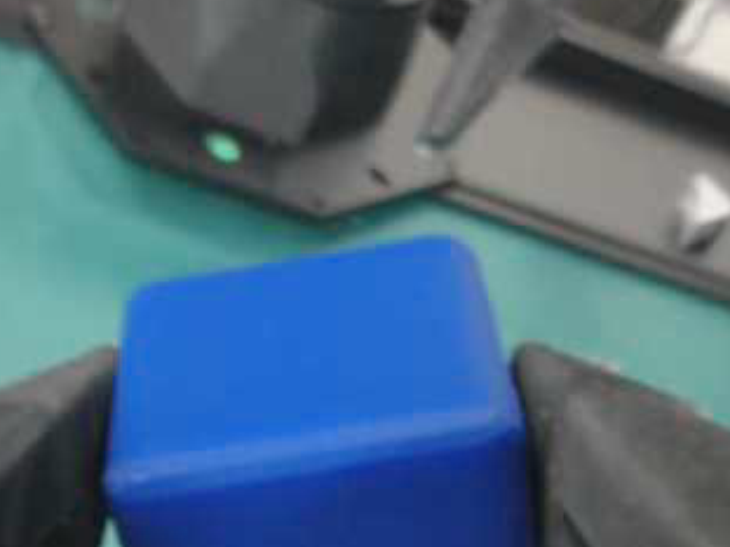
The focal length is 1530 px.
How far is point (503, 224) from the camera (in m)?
0.664
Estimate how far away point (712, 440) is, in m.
0.117
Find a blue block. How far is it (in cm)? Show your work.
Location: (320, 482)
Edge pixels: (118, 530), (526, 464)
Span in the image = sqrt((526 - 118)^2 + (530 - 464)^2) = 413 px
Real span ≈ 3.7 cm
Depth = focal length * real span / span in the image = 1530 * 3.7 / 413 = 13.7 cm
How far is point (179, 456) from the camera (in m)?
0.135
